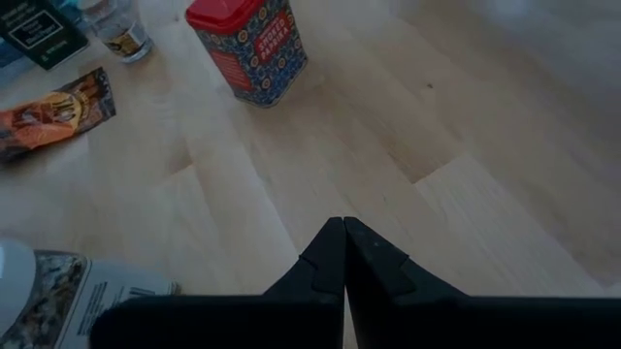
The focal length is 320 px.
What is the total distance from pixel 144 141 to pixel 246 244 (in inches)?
5.74

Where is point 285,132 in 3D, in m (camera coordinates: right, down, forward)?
(-0.021, -0.034, 0.251)

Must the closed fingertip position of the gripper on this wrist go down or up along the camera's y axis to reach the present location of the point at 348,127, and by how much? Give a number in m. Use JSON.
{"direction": "up", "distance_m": 0.055}

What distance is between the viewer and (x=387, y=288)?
61 millimetres

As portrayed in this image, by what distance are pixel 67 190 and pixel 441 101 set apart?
31.9 centimetres

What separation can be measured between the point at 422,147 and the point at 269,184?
0.112 meters

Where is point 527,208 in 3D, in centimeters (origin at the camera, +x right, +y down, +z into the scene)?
(12.9, 2.0, 18.8)

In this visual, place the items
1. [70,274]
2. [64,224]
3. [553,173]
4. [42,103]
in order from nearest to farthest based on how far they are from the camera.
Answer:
[70,274], [553,173], [64,224], [42,103]

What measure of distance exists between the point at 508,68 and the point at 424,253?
0.521 feet

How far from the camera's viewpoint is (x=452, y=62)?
249 mm

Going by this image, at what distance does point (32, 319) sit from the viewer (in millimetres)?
122

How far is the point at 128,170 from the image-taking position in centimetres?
26.7

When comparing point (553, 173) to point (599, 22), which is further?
point (599, 22)

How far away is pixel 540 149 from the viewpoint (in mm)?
203

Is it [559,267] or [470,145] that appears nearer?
[559,267]

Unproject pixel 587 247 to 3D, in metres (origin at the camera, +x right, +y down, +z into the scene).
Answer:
(0.151, 0.040, 0.172)

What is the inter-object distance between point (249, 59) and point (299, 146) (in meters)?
0.072

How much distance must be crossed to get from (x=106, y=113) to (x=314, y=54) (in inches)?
8.28

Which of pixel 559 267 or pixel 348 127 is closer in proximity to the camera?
pixel 559 267

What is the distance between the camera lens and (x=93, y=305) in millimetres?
144

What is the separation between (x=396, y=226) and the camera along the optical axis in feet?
0.653

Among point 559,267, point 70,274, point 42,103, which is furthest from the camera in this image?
point 42,103

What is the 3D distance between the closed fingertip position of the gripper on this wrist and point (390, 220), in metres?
0.101

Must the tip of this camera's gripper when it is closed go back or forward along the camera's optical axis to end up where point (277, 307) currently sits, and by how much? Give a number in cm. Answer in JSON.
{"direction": "back", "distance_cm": 7.4}

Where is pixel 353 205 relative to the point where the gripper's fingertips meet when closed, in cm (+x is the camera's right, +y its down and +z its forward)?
(1.7, 0.1, 10.2)

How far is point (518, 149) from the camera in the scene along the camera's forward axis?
0.206 metres

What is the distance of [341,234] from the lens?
0.089 metres
